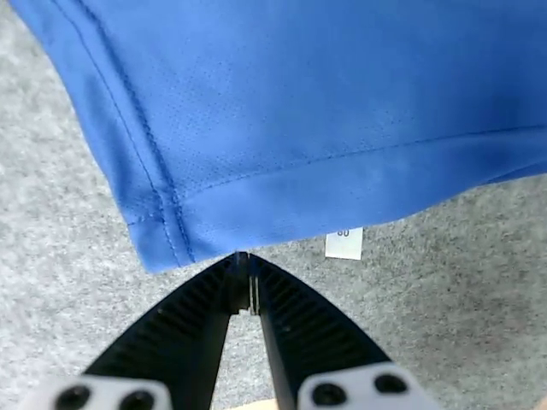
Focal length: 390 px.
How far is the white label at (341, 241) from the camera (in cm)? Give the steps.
Real span ≈ 1.5 cm
Opposite edges: (324, 241), (361, 243)
Span in the image = √((361 − 324)² + (243 − 241)²) = 37 px
Depth = focal length × real span ÷ span in the image = 390 × 1.5 ÷ 37 = 15.8 cm
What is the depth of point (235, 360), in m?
0.20
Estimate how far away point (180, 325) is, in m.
0.10
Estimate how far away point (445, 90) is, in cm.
12.7
